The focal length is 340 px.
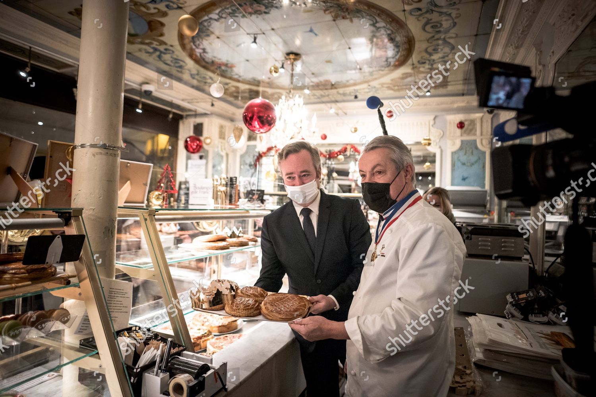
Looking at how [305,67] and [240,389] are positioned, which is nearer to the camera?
[240,389]

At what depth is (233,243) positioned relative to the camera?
250cm

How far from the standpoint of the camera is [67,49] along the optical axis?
6.03 m

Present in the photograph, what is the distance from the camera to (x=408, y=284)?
3.98ft

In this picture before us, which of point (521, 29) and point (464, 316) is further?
point (521, 29)

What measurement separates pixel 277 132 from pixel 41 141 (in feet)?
14.9

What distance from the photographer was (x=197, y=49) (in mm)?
6203

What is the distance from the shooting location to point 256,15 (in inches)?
195

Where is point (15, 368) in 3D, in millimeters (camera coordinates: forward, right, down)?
(1180, -971, 585)

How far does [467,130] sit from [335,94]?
3.30 m

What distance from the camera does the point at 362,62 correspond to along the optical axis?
21.0ft

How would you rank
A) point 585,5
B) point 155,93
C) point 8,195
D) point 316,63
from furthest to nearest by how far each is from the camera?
point 155,93
point 316,63
point 585,5
point 8,195

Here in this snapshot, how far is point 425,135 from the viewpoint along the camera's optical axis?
8.62 meters

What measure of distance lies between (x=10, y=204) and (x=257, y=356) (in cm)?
128

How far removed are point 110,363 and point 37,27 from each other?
6.41 m

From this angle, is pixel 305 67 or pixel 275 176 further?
pixel 305 67

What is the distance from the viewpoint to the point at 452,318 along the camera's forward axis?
143cm

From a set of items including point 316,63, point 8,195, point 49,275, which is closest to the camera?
point 49,275

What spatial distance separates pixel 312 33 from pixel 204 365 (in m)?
5.18

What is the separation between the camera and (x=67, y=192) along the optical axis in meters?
1.92

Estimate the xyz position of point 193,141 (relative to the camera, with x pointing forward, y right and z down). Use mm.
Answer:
(7359, -2236, -1214)

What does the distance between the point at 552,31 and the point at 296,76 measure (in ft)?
15.8

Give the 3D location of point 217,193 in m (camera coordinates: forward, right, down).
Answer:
(3.28, -0.77, -0.04)
